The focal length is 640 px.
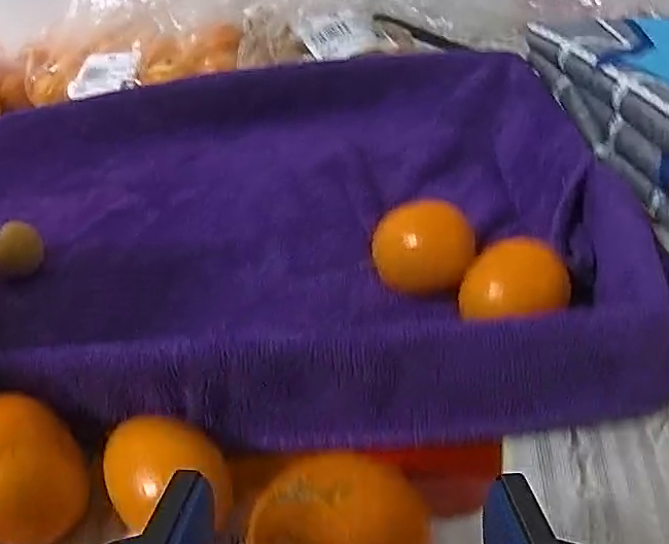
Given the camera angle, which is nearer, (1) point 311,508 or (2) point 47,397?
(1) point 311,508

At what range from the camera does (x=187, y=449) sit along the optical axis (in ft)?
0.50

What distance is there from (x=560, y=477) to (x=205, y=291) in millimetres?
141

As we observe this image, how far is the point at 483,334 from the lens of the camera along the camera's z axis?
0.512ft

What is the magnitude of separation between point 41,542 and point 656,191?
253 millimetres

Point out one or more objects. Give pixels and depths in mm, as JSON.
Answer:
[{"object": "purple towel", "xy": [233, 161], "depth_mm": 314}, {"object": "small brownish-green fruit", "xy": [15, 247], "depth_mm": 246}, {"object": "loose orange", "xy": [337, 535], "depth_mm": 126}]

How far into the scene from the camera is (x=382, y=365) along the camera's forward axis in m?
0.16

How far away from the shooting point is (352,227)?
0.834ft

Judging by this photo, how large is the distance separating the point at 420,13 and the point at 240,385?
0.29 meters

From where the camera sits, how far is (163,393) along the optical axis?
166 millimetres

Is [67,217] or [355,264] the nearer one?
[355,264]

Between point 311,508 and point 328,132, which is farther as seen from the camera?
point 328,132

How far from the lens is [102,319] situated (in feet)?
0.75

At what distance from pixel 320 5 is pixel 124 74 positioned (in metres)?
0.14

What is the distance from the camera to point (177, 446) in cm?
15.2

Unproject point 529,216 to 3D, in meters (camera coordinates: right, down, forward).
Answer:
(0.073, -0.021, 0.229)

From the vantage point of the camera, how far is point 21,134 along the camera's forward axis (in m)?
0.33

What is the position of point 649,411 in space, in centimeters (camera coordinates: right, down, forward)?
(9.2, 4.0, 16.6)
